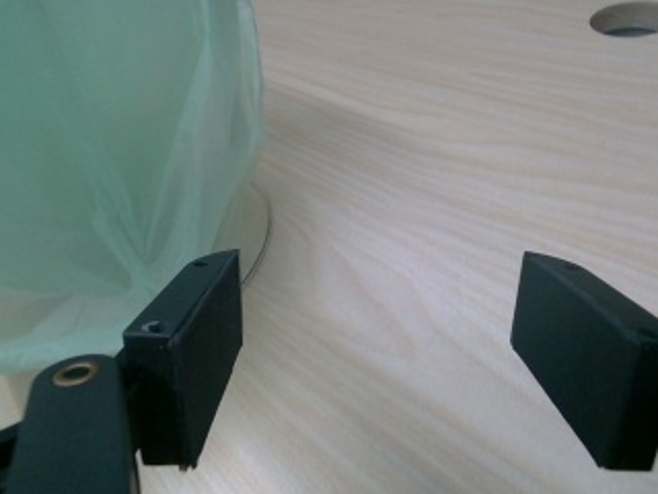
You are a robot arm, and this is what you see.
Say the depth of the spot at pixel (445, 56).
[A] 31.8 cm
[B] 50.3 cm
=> [A] 31.8 cm
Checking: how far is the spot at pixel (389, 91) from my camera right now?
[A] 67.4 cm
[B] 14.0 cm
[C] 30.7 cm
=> [C] 30.7 cm
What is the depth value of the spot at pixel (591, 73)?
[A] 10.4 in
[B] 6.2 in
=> [A] 10.4 in
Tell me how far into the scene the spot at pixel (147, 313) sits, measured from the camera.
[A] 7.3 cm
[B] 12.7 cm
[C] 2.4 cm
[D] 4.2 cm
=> [A] 7.3 cm
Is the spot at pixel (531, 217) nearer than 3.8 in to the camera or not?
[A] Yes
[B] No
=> [B] No
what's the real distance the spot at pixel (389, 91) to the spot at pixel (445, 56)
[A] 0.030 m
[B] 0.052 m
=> [B] 0.052 m
